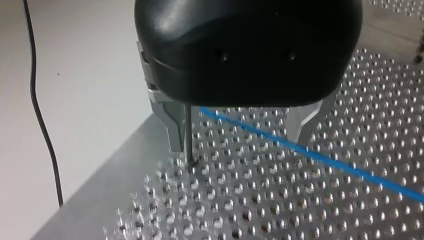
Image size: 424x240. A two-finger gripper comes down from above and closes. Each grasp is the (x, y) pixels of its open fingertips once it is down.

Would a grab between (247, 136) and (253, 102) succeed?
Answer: No

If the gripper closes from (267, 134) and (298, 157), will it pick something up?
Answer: No

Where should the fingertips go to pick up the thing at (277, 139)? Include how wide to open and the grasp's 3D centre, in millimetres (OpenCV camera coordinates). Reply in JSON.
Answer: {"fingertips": [[274, 150], [284, 137]], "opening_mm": 23, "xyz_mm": [71, 16, 336]}

